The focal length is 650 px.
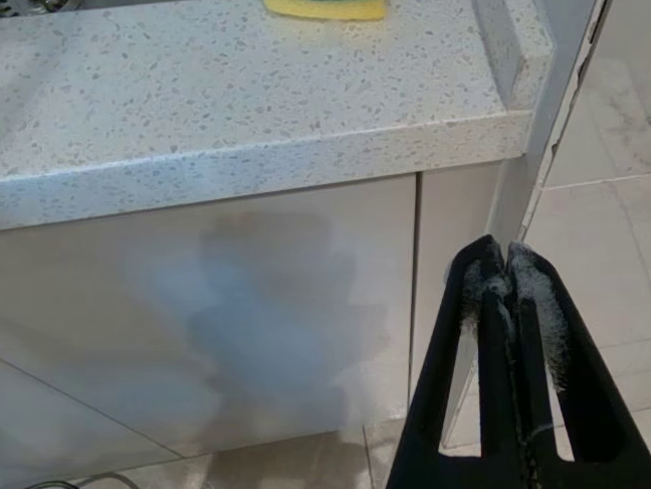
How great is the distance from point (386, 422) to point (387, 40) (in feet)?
2.40

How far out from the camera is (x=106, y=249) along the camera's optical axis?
15.88 inches

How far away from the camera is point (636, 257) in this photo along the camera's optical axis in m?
0.42

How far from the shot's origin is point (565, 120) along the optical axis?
0.28m

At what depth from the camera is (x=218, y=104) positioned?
32.0 centimetres

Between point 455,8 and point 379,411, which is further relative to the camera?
point 379,411

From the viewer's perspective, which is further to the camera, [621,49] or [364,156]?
[364,156]

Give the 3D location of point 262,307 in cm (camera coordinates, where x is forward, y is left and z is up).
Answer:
(51.3, 4.6, -4.9)

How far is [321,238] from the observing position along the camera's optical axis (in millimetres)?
426

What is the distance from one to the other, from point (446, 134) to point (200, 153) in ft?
0.37

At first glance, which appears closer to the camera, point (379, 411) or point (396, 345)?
point (396, 345)

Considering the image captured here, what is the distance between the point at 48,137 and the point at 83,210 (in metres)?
0.04

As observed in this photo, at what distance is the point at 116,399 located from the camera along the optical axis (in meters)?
0.68

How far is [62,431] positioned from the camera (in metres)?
0.76

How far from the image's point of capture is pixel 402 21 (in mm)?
330

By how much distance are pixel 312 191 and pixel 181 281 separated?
0.13 meters

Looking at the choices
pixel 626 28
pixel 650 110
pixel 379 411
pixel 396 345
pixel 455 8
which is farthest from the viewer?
pixel 379 411

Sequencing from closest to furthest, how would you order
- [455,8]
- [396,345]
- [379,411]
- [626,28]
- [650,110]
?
1. [626,28]
2. [650,110]
3. [455,8]
4. [396,345]
5. [379,411]

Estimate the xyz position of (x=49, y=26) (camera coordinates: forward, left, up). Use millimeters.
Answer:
(355, 133, 106)

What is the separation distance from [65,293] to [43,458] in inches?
19.14

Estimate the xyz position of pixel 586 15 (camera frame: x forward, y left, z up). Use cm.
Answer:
(22.9, -9.5, 8.4)

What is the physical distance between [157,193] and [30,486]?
2.442 feet

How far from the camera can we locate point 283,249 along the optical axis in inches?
17.00
